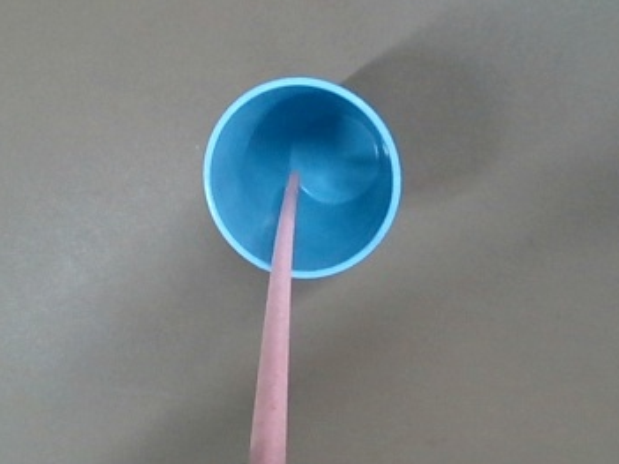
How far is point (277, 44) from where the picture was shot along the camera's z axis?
36.5 cm

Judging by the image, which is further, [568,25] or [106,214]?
[106,214]

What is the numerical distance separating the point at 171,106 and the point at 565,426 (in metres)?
0.28

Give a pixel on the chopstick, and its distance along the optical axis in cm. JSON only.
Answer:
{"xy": [274, 360], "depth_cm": 18.9}

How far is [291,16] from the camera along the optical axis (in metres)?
0.36

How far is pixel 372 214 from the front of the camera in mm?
295

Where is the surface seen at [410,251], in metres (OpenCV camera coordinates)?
(0.055, 0.011, 0.375)

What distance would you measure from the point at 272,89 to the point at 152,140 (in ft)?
0.47

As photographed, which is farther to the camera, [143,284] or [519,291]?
[143,284]

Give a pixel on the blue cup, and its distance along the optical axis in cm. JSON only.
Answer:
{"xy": [309, 179], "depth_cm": 36.0}

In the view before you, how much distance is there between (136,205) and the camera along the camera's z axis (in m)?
0.40

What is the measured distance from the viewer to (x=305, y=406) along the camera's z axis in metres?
0.40

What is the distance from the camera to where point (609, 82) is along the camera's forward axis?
13.47 inches

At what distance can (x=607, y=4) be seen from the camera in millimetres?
335

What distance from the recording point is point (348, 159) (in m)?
0.35

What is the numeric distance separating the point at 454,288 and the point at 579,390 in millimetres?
91

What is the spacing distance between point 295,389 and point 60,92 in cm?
21.8

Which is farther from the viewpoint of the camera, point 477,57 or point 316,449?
point 316,449

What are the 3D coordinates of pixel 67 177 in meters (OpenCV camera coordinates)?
(-0.141, -0.032, 0.399)
